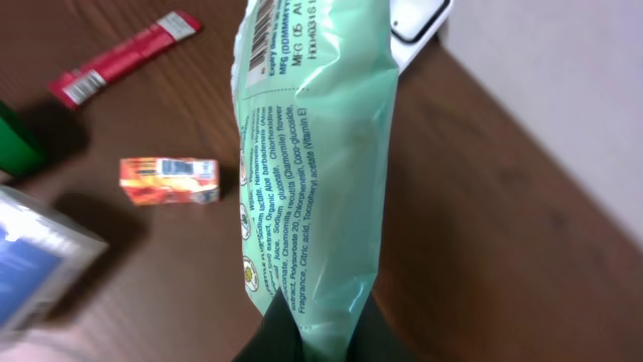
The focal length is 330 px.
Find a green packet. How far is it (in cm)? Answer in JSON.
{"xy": [315, 66], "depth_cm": 7.0}
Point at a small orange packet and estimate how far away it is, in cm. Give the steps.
Location: (159, 180)
Endpoints: (120, 181), (218, 181)
Size in the image = 218 − 120 = 98 px
Real size ≈ 7.3 cm
Depth = focal length × real size ÷ size in the image = 330 × 7.3 ÷ 98 = 24.6 cm
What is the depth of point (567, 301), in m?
0.401
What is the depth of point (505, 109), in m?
0.466
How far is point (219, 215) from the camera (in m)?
0.313
